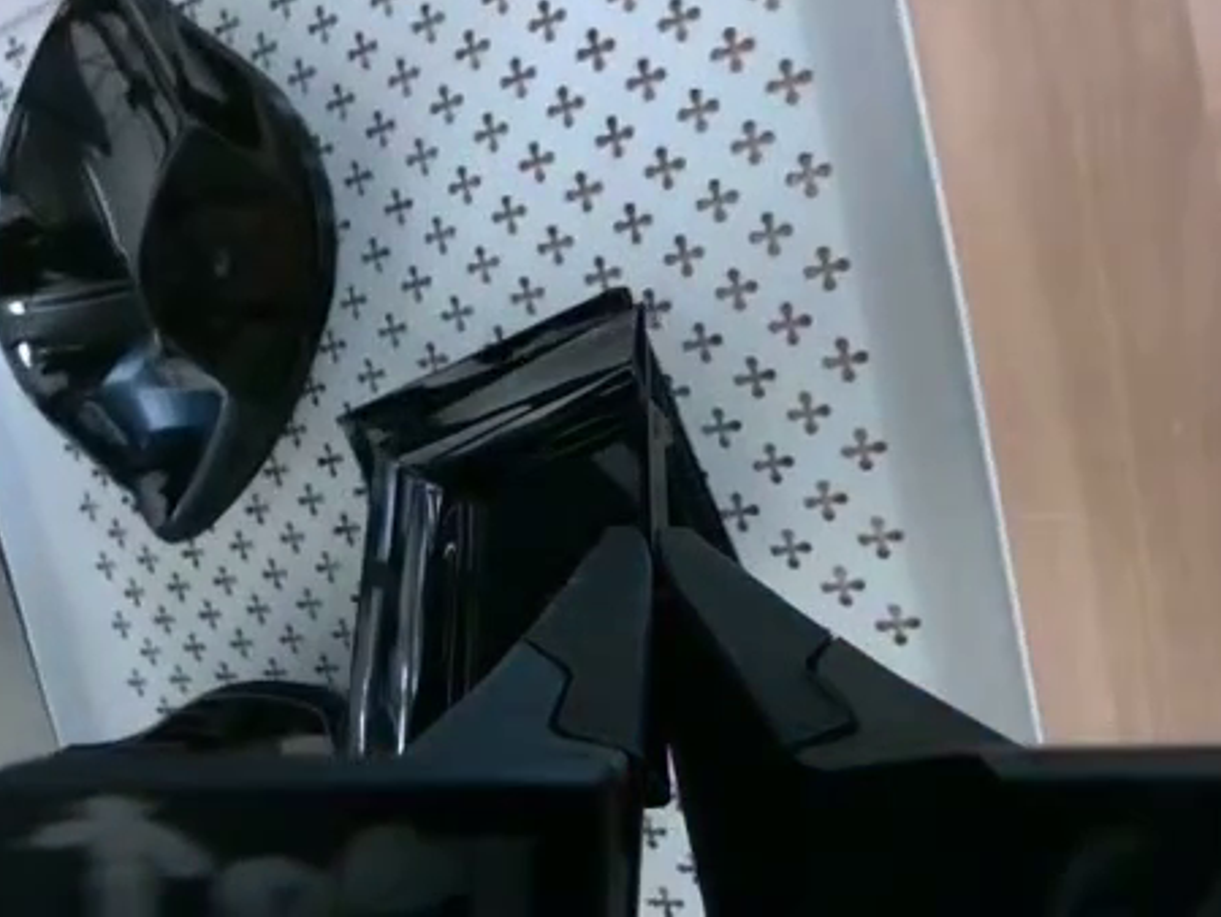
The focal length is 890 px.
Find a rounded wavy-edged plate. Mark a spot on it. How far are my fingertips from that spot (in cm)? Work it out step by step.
Where the fingertips would meet: pixel (671, 572), depth: about 10.9 cm
Rounded wavy-edged plate: pixel (156, 283), depth: about 16.4 cm
Ahead = object depth - fingertip depth = 16.4 - 10.9 = 5.5 cm
Right of the fingertips: about -9.0 cm
Down from the fingertips: about -4.4 cm
Distance = sqrt(ahead^2 + right^2 + down^2) = sqrt(5.5^2 + (-9.0)^2 + (-4.4)^2) = 11.4 cm
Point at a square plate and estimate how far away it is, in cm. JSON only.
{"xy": [508, 527], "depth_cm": 14.2}
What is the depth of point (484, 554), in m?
0.143
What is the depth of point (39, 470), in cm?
23.1
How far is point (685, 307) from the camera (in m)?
0.161
